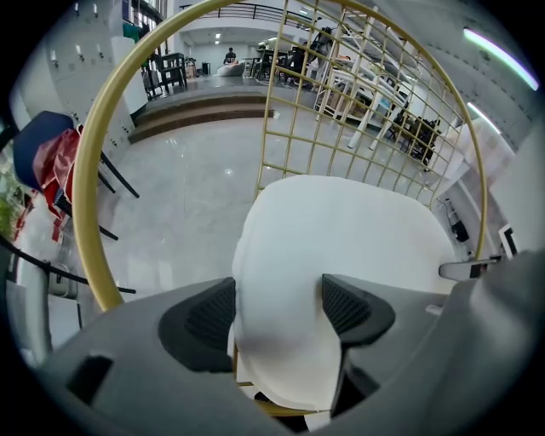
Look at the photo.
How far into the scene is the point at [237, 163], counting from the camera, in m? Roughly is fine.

0.84

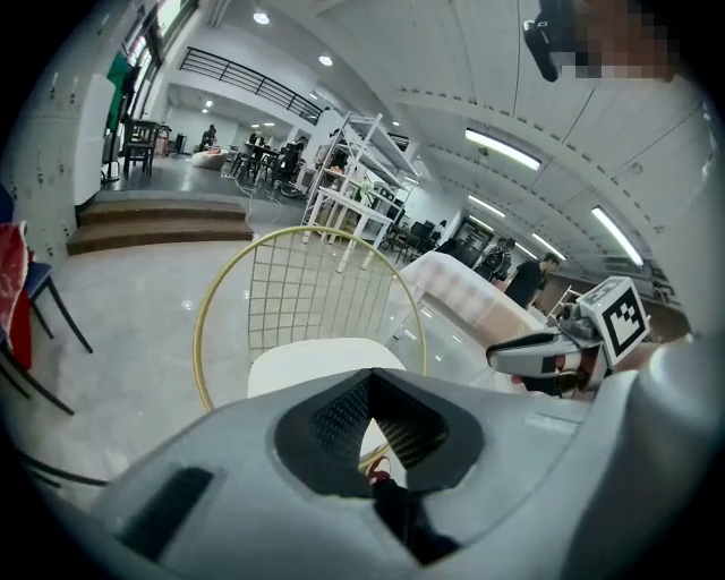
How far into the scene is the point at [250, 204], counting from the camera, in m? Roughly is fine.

1.84

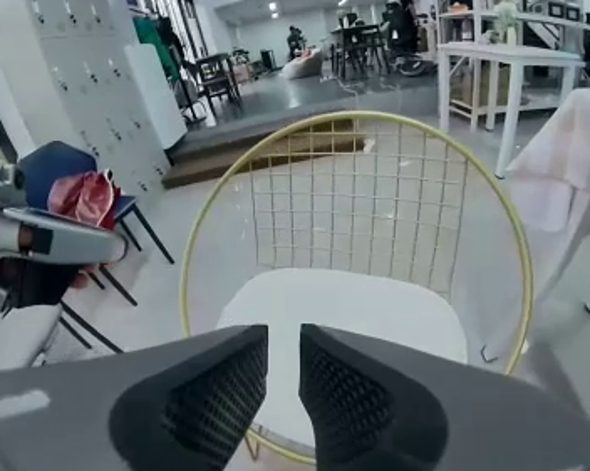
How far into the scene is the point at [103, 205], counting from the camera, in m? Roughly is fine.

0.98

